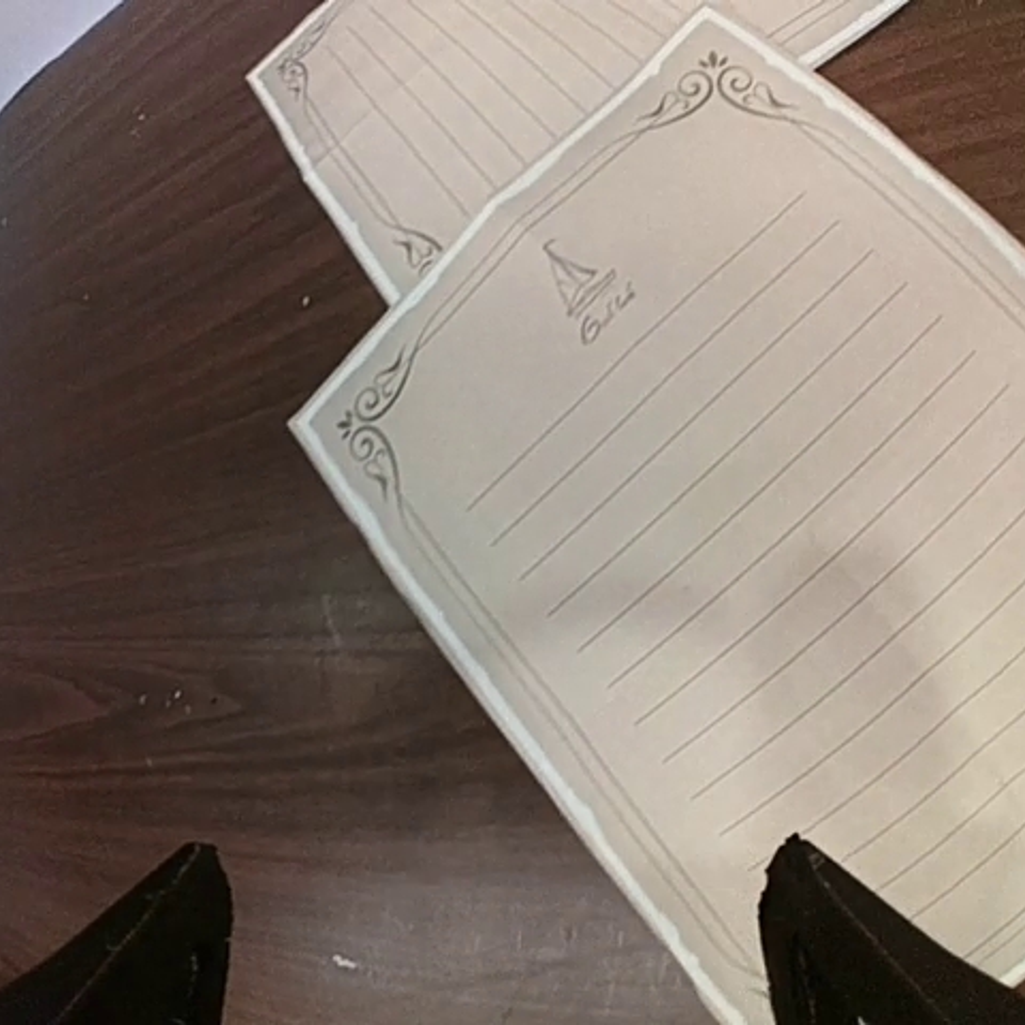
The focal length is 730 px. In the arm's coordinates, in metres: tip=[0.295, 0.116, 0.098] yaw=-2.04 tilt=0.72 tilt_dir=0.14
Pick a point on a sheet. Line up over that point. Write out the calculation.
Sheet: at (742, 460)
Going straight down, the gripper lands at: (652, 772)
Offset right in the image ≈ 0.025 m
Offset up in the image ≈ 0.077 m
Image right, in the arm's axes = (cos(yaw), sin(yaw)) = (cos(-2.04), sin(-2.04)) = (-0.452, -0.892)
Image up, in the arm's axes = (-sin(yaw), cos(yaw)) = (0.892, -0.452)
Move = offset right × image right + offset up × image up = 0.025 × (-0.452, -0.892) + 0.077 × (0.892, -0.452) = (0.057, -0.057) m
Goal = tip + move = (0.295, 0.116) + (0.057, -0.057) = (0.352, 0.059) m
Distance to move = √(0.057² + (-0.057)²) = 0.081 m
Lined up before moving (within 0.02 m)? 0.081 ≥ 0.02, so no
